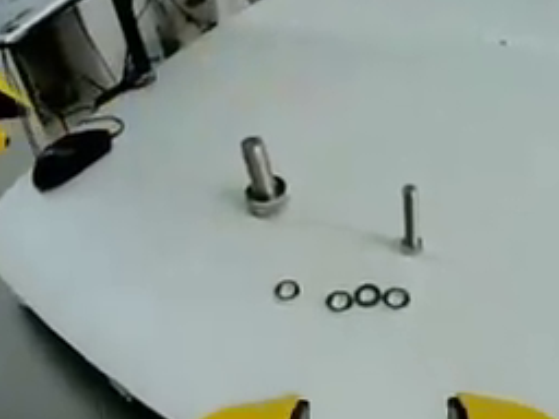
Camera distance of pixel (490, 387)? Reply in plain English.
It's roughly 9.6 inches from the lens.
Would you say pixel (84, 103) or pixel (324, 177) is farther from the camera? Reply in plain English.
Pixel (84, 103) is the more distant one.
Need depth of pixel (308, 105) from the camera. Reply in plain English.
Approximately 20.2 inches.
Report the point-to-point distance between pixel (348, 204) and pixel (490, 387). Reply in plain English.
About 7.7 inches.
Which of pixel (348, 204) or pixel (546, 9) is the shorter distance from the camera? Reply in plain English.
Looks like pixel (348, 204).
the depth at pixel (66, 369)? Reply in plain English.
It's about 13.2 inches away.
